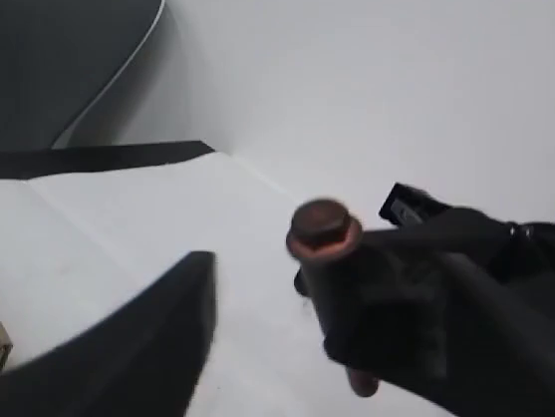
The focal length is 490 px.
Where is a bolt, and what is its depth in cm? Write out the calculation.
Location: (322, 221)
Edge pixels: (290, 231), (348, 215)
Span in pixels = √((348 − 290)² + (231 − 215)²) = 60 px
True span ≈ 1.7 cm
Depth = focal length × true span ÷ span in pixels = 490 × 1.7 ÷ 60 = 13.9 cm
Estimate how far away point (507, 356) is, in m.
0.081
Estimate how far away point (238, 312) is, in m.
0.524
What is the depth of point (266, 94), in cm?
88.4
